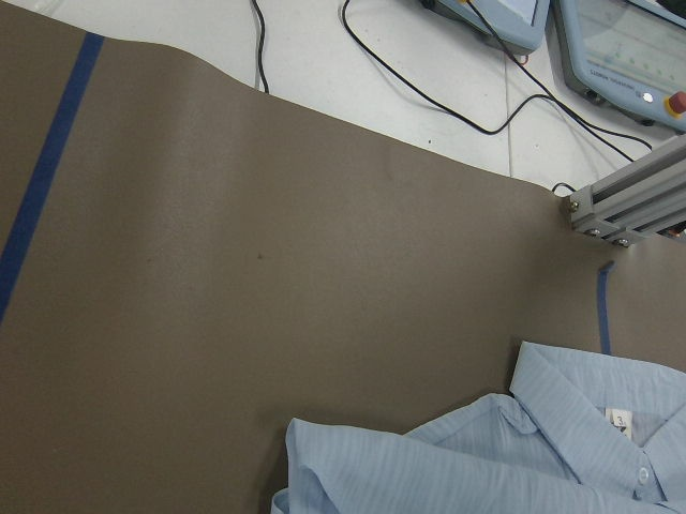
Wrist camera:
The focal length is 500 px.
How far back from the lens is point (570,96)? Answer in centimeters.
Approx. 66.7 centimeters
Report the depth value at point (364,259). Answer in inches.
Approx. 12.8 inches
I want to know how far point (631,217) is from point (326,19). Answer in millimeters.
Approx. 362 millimeters
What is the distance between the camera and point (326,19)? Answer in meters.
Approx. 0.534 meters
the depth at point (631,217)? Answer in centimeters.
Approx. 38.5 centimeters
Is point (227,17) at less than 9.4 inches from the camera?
No
